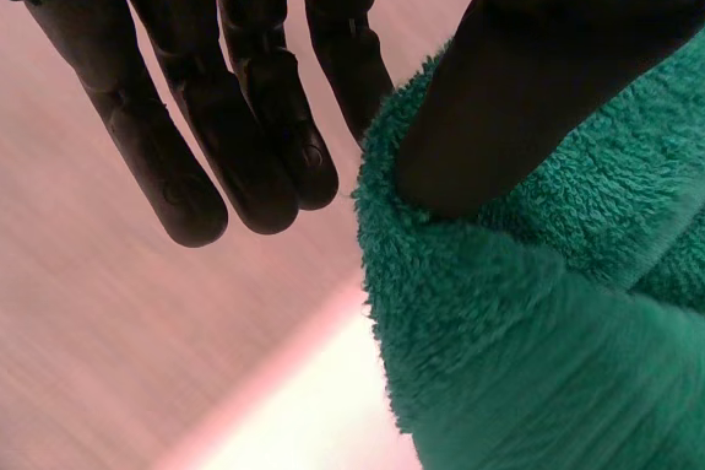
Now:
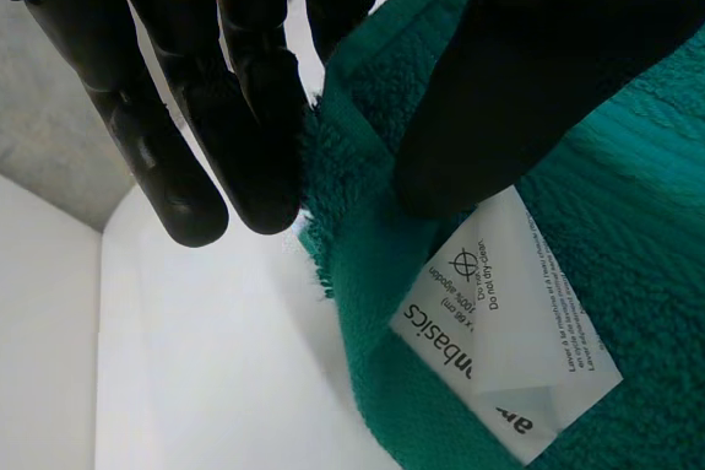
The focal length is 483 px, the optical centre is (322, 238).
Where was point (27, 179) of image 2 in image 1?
out of view
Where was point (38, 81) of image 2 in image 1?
[18, 358]
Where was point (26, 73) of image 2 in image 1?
[8, 350]
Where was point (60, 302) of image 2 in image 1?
out of view
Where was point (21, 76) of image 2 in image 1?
[2, 354]
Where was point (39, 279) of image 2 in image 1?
out of view
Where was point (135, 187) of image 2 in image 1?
[94, 462]
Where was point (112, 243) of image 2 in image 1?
out of view
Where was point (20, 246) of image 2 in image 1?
out of view
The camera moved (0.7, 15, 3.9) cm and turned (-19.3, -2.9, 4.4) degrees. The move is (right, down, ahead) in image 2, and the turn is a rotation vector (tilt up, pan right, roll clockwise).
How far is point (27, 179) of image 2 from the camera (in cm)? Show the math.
Match in image 1: out of view, so can't triangulate
Depth by eye: about 58.5 cm
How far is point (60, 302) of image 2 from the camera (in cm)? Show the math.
Match in image 1: out of view, so can't triangulate
Depth by eye: about 44.0 cm
